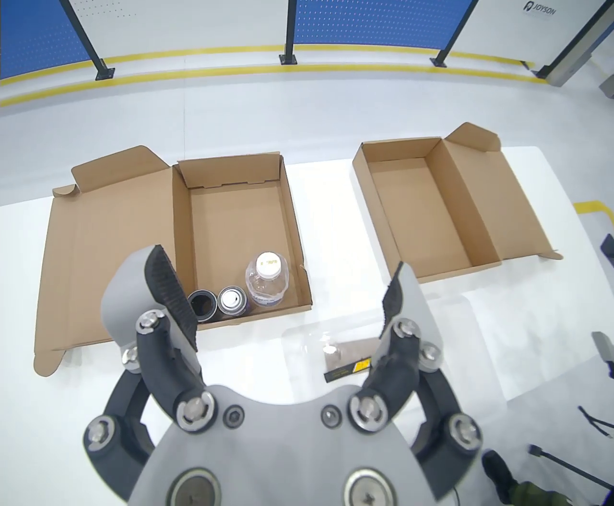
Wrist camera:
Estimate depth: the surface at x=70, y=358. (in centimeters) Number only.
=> 38.1
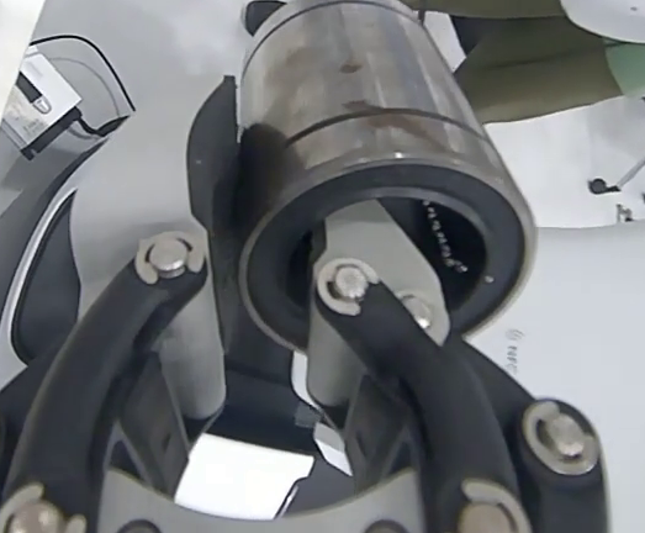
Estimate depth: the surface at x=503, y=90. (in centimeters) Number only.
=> 105.3
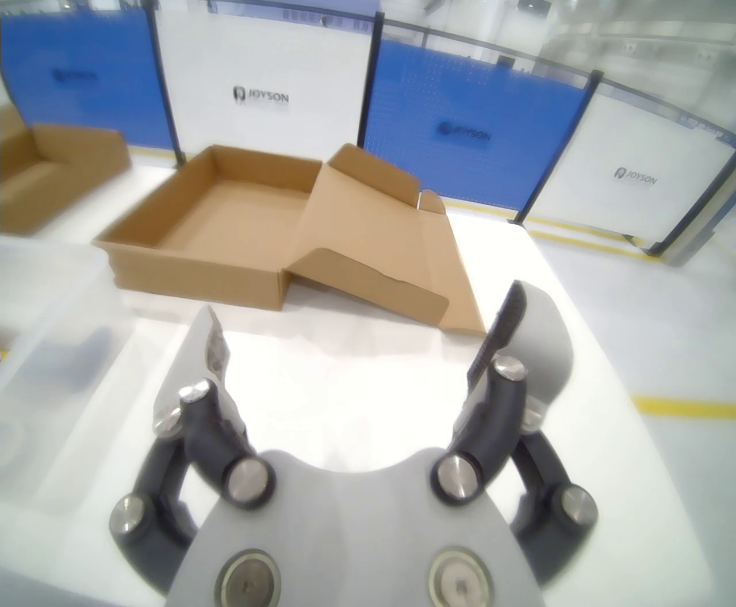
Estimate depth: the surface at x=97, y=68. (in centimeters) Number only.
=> 187.3
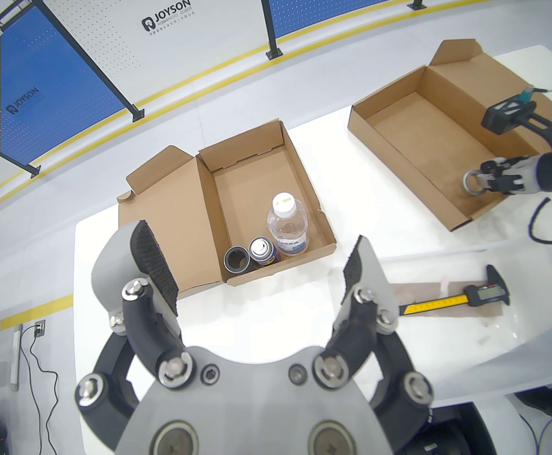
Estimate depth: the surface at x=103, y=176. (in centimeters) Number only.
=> 188.4
